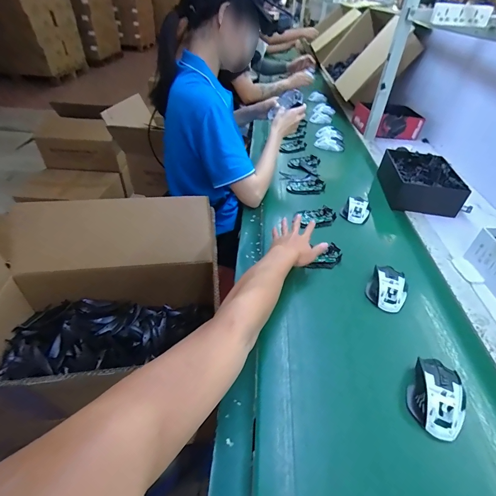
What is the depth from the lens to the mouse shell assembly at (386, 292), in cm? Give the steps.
Edges: (396, 270), (379, 309)
Real size parallel to the image plane ≈ 8.5 cm
Size in the image = √((396 − 379)² + (309 − 270)²) = 43 px
Focal length ≈ 300 px
Distance from the camera = focal length × real size ÷ size in the image = 300 × 8.5 ÷ 43 = 59.3 cm
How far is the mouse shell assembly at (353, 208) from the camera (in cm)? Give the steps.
Edges: (362, 198), (350, 223)
Real size parallel to the image plane ≈ 7.5 cm
Size in the image = √((362 − 350)² + (223 − 198)²) = 28 px
Distance from the camera = focal length × real size ÷ size in the image = 300 × 7.5 ÷ 28 = 80.4 cm
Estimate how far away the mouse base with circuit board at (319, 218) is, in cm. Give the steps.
Edges: (300, 221), (336, 214)
Real size parallel to the image plane ≈ 9.6 cm
Size in the image = √((336 − 300)² + (221 − 214)²) = 37 px
Distance from the camera = focal length × real size ÷ size in the image = 300 × 9.6 ÷ 37 = 77.8 cm
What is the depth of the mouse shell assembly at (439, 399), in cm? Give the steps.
Edges: (435, 358), (435, 438)
Real size parallel to the image plane ≈ 12.0 cm
Size in the image = 438 − 358 = 80 px
Distance from the camera = focal length × real size ÷ size in the image = 300 × 12.0 ÷ 80 = 45.0 cm
